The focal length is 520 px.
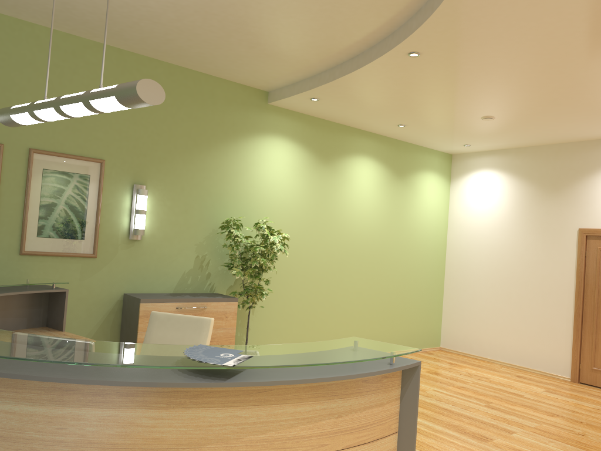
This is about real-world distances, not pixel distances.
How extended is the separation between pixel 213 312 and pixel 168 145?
6.22 feet

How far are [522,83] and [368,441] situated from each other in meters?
4.07

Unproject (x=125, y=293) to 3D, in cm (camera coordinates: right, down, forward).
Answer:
(-184, 71, 546)

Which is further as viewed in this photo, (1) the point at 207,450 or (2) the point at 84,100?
(2) the point at 84,100

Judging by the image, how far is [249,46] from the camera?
507 centimetres

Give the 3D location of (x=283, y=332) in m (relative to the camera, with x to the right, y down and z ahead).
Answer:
(-0.22, 1.39, 6.77)

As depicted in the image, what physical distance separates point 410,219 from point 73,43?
5.39 m

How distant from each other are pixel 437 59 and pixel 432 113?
5.99ft

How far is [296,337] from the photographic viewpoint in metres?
6.90

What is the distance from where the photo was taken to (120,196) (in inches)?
213

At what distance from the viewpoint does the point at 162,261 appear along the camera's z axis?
5711 millimetres

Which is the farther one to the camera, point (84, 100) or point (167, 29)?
point (167, 29)

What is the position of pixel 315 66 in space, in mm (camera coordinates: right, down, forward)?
(158, -1679, 5485)

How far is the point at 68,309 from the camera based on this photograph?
5.11 meters

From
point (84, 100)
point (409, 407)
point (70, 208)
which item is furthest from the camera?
point (70, 208)

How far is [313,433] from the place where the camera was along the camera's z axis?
7.24 ft

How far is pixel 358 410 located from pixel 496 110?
4.79 meters

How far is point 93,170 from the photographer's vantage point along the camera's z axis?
206 inches

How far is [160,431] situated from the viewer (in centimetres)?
197

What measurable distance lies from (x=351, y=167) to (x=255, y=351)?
215 inches

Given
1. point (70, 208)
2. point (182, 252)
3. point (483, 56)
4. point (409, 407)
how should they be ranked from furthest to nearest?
1. point (182, 252)
2. point (70, 208)
3. point (483, 56)
4. point (409, 407)

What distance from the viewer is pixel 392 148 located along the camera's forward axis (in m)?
8.02

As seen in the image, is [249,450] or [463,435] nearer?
[249,450]
